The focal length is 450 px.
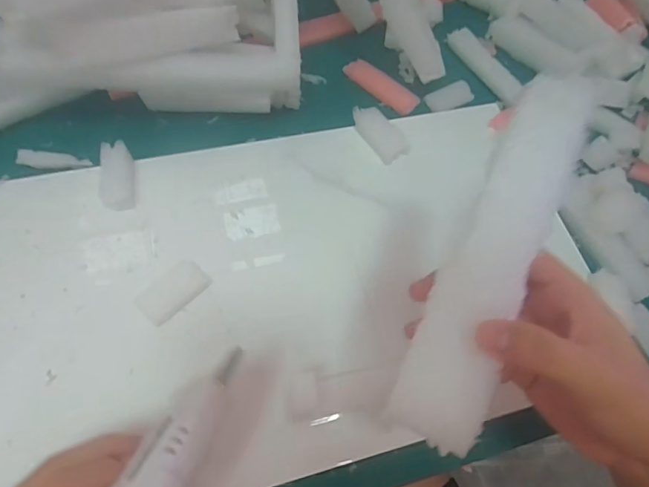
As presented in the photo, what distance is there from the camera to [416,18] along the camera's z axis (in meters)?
0.465

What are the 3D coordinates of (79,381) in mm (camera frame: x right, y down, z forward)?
(-182, 102, 336)

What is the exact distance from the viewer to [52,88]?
0.411 metres

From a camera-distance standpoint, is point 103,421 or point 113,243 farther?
point 113,243

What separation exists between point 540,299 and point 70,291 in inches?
13.61

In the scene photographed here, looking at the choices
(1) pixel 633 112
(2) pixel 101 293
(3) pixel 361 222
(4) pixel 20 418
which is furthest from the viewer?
(1) pixel 633 112

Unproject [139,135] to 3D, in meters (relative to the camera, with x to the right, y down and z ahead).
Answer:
(-0.181, -0.106, 0.443)

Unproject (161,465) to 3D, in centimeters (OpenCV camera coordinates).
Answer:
(-7.5, 10.2, 20.9)

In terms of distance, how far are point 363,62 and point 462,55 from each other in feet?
0.402

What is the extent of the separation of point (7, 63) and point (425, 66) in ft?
1.242

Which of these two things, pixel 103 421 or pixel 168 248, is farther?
pixel 168 248

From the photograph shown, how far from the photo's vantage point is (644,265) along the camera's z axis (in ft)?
1.346

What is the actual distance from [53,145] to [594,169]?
1.773 ft

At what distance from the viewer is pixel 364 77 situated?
50.3cm

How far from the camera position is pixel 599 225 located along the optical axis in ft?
1.371

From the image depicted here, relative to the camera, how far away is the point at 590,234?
419 mm

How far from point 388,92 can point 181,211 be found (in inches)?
10.17

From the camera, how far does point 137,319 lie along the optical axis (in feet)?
1.176

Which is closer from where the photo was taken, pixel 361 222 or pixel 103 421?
pixel 103 421

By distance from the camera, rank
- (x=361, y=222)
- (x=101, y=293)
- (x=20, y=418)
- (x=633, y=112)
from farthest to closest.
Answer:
(x=633, y=112), (x=361, y=222), (x=101, y=293), (x=20, y=418)

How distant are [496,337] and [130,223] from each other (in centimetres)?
32.3

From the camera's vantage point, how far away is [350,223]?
41.0 centimetres

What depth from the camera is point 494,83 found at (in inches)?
20.10
